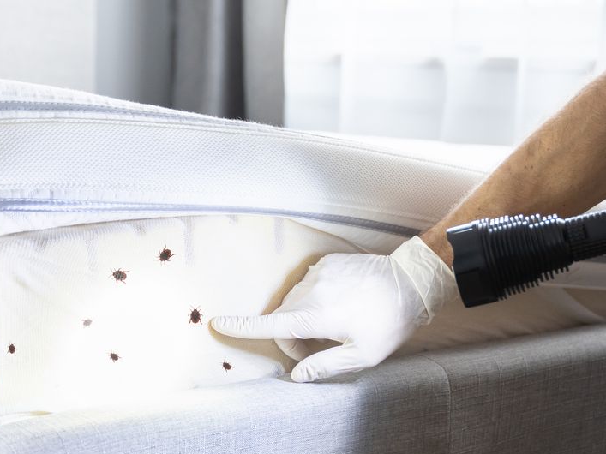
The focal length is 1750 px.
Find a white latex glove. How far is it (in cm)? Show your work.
Location: (352, 308)
Edges: (221, 333), (454, 275)
Size in pixels = √((454 − 221)² + (333 − 275)²) = 240 px
Real size ≈ 22.3 cm
Distance from the camera = focal length × real size ÷ size in pixels = 1750 × 22.3 ÷ 240 = 162.6 cm
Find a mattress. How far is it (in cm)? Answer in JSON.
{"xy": [41, 237], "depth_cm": 154.8}
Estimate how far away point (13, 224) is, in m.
1.520
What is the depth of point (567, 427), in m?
1.827
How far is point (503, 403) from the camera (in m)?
1.751
